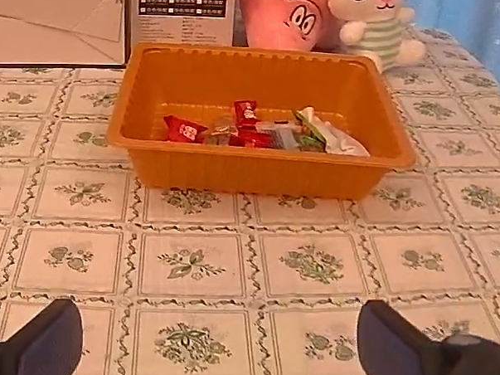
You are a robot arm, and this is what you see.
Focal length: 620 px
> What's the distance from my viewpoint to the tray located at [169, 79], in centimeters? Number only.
70.3
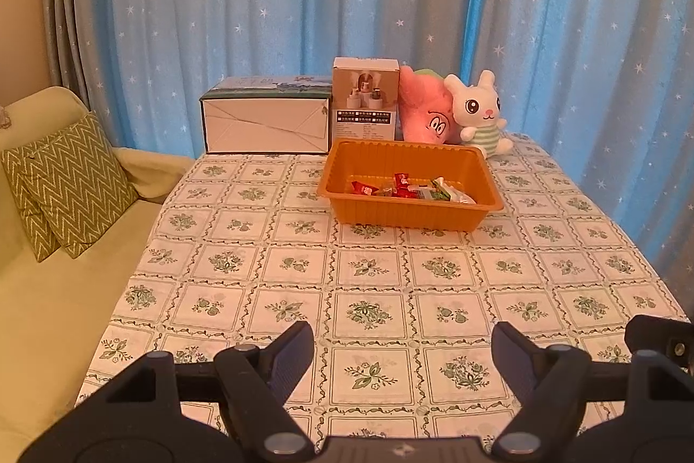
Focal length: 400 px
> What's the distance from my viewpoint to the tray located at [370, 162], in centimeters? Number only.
74.0
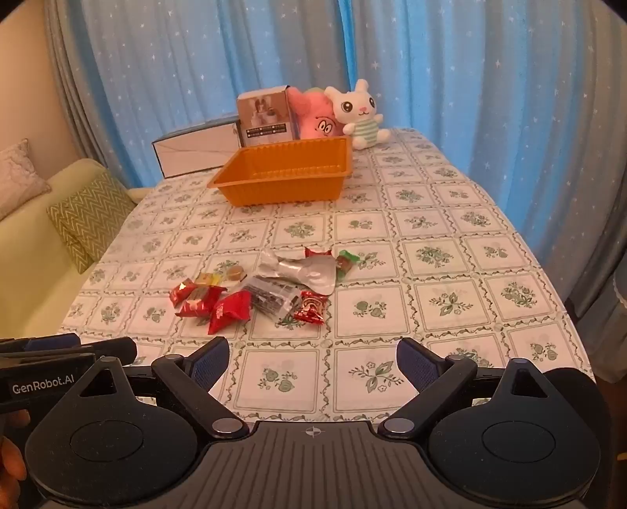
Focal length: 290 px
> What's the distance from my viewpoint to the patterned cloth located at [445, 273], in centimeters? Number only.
36.9
